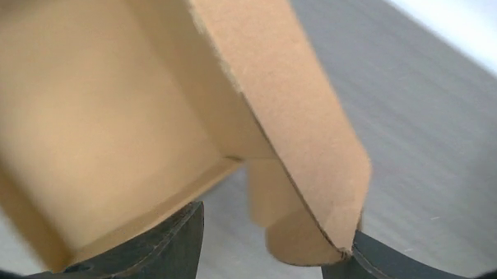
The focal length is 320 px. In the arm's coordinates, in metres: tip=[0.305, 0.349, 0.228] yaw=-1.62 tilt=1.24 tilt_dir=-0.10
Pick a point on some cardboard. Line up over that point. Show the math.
Cardboard: pixel (145, 86)
Going straight down, the gripper lands at: (232, 259)
Gap right in the image ≈ -0.100 m
Gap up in the image ≈ 0.166 m
Image right, in the arm's axes = (cos(yaw), sin(yaw)) = (cos(-1.62), sin(-1.62)) = (-0.049, -0.999)
Image up, in the arm's axes = (-sin(yaw), cos(yaw)) = (0.999, -0.049)
Move = gap right · image right + gap up · image up = -0.100 · (-0.049, -0.999) + 0.166 · (0.999, -0.049) = (0.171, 0.092) m
Target = tip + move = (0.305, 0.349) + (0.171, 0.092) = (0.476, 0.441) m
Distance to move = √(0.171² + 0.092²) = 0.194 m
Lined up before the move (within 0.02 m)? 0.194 ≥ 0.02, so no
